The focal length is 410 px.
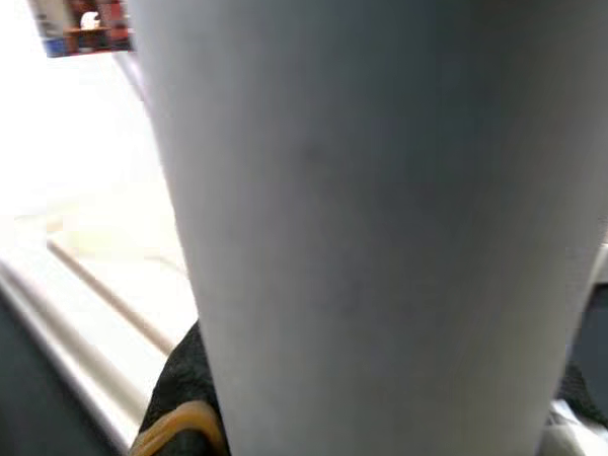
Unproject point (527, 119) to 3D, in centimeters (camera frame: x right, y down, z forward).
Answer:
(2.3, -1.1, 4.1)

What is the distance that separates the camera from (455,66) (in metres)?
0.039

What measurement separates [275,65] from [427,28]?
15 mm

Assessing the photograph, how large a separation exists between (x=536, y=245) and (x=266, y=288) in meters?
0.033

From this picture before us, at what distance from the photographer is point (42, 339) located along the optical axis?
25.8 centimetres

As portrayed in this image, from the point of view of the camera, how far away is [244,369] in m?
0.061

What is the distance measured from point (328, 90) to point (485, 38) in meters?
0.015

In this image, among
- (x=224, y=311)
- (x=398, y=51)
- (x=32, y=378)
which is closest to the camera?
(x=398, y=51)

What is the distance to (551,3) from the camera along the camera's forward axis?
0.037 metres

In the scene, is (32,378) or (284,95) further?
(32,378)

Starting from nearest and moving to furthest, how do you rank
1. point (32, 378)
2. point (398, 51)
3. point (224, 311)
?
point (398, 51) < point (224, 311) < point (32, 378)

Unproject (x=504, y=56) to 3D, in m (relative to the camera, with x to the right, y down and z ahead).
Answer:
(0.019, -0.016, 0.039)

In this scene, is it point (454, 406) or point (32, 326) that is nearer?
point (454, 406)

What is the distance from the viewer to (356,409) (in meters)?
0.058

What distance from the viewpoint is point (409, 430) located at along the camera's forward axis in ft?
0.193

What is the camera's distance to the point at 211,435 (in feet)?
0.206

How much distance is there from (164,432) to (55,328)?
25.4cm

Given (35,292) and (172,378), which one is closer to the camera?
(172,378)

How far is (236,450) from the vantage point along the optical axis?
0.066m

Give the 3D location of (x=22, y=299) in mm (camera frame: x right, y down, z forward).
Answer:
(-199, 50, 291)

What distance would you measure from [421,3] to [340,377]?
0.147ft

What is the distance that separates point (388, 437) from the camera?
0.060 m

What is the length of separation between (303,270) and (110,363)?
0.789 feet
